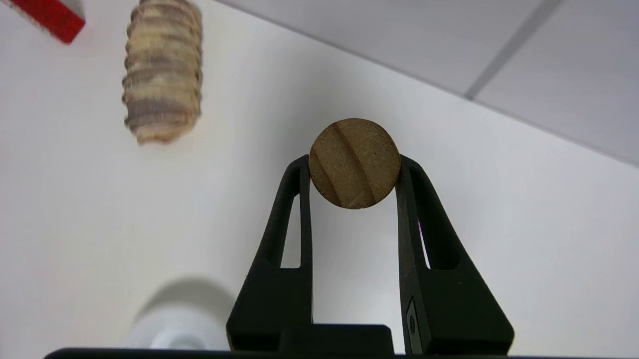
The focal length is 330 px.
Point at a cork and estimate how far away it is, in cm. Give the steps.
Pixel: (354, 163)
Opposite edges: (317, 188), (391, 138)
Apparent size = √((391 - 317)² + (188 - 138)²) = 89 px
Real size ≈ 3.2 cm
Distance = focal length × real size / apparent size = 330 × 3.2 / 89 = 11.9 cm
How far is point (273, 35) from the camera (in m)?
0.345
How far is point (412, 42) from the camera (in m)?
0.279
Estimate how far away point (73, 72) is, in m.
0.350
